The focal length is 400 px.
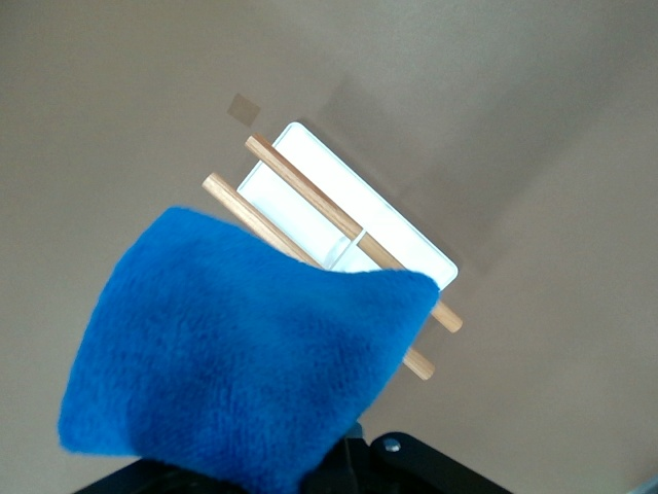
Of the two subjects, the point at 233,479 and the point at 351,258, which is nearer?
the point at 233,479

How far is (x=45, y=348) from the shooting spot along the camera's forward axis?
1.690ft

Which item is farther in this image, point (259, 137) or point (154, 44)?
point (154, 44)

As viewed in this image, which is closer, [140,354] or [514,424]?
[140,354]

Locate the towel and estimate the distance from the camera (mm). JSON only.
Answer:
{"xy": [247, 350], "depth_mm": 97}

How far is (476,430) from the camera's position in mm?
483

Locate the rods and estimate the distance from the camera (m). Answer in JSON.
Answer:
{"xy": [308, 190], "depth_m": 0.326}

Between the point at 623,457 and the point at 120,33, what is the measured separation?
0.74 m

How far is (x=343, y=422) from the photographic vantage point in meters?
0.10

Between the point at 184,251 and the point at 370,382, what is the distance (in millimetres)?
63

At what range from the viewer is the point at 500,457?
0.49 meters

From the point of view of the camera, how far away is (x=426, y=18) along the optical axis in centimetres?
38.4

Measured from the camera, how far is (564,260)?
1.396ft

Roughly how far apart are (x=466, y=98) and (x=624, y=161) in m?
0.17

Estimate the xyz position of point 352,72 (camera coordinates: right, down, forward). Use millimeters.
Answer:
(20, -181, 402)

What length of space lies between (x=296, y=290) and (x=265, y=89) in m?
0.36

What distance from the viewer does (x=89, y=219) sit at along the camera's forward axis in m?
0.47

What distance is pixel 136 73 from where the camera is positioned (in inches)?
16.66

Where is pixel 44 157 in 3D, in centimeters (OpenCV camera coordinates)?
(-33.2, -10.8, 45.6)
